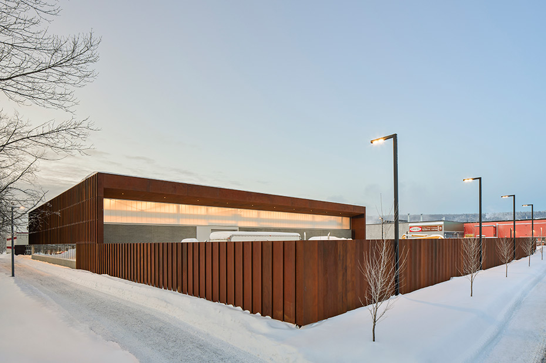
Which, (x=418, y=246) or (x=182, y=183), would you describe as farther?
(x=182, y=183)

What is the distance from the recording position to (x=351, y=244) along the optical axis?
35.3ft

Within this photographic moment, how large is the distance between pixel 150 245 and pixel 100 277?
5159 mm

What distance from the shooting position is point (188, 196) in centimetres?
3259

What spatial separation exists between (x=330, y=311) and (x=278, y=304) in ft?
5.11

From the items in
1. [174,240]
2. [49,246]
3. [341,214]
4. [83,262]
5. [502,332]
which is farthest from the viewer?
[341,214]

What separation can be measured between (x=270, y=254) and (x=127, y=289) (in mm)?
8826

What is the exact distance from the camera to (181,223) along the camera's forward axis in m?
35.6

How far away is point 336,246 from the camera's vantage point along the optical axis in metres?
9.98

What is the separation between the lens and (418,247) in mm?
14484

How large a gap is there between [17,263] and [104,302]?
38.8 m

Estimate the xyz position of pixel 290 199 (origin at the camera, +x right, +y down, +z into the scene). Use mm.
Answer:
(2173, 2210, 41906)

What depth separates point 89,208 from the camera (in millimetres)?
29078

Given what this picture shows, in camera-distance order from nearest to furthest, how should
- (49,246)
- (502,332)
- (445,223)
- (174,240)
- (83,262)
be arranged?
(502,332) < (83,262) < (174,240) < (49,246) < (445,223)

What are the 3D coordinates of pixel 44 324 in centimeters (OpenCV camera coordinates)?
(-638, 399, 934)

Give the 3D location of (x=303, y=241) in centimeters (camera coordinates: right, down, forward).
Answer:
(82, 160, 884)

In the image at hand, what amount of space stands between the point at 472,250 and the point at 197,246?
45.0ft

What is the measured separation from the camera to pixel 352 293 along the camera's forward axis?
10.6 meters

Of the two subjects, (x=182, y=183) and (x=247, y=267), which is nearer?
(x=247, y=267)

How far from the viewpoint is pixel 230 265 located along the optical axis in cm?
1138

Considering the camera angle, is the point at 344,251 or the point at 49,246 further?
the point at 49,246

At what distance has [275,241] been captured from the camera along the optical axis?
991 cm

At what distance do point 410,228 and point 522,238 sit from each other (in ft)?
110
